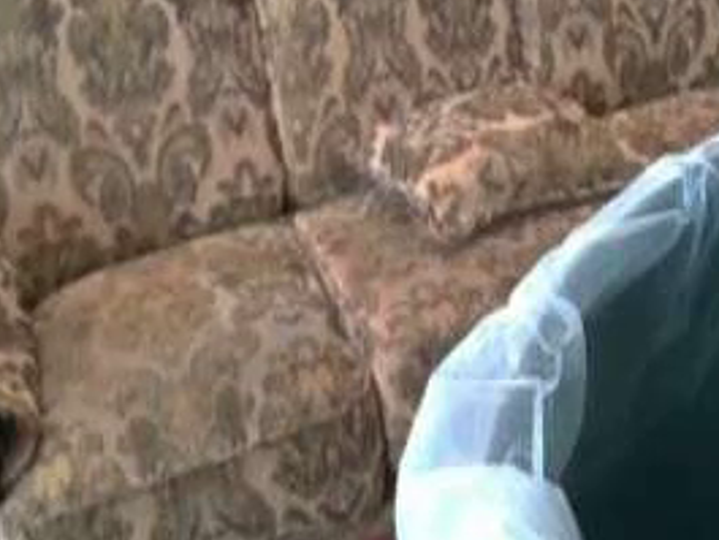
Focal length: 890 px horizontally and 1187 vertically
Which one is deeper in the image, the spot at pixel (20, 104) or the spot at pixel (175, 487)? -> spot at pixel (20, 104)
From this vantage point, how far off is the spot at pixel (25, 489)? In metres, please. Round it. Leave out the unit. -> 1.2
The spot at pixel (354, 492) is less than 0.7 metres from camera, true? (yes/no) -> No
